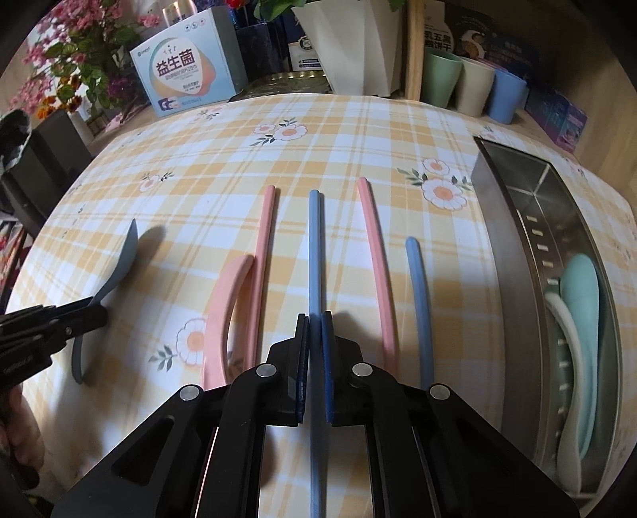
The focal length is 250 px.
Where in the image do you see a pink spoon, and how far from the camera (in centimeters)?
[225,310], 12.2 centimeters

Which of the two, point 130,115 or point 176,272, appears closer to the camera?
point 176,272

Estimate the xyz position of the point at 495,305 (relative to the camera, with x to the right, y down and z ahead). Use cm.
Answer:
(11.4, 2.5, 12.2)

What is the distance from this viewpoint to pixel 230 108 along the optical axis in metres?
0.324

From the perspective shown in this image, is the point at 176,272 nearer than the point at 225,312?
No

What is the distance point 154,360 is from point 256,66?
0.642m

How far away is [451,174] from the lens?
18.8cm

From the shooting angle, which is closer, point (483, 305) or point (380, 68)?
point (483, 305)

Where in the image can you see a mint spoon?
[582, 318]

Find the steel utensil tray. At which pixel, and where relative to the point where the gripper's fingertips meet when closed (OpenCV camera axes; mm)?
(514, 278), offset (114, -29, -23)

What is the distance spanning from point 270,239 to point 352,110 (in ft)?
0.729

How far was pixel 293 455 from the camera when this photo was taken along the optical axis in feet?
0.309

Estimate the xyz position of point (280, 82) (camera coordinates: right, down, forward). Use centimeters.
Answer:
(-7.9, -42.4, 45.3)

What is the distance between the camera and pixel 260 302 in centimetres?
14.0

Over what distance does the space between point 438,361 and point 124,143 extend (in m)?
0.624

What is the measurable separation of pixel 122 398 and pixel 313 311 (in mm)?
148

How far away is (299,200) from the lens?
183mm

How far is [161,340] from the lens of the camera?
0.133m

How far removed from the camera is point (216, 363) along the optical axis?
0.354ft

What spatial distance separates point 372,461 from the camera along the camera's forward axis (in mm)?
48
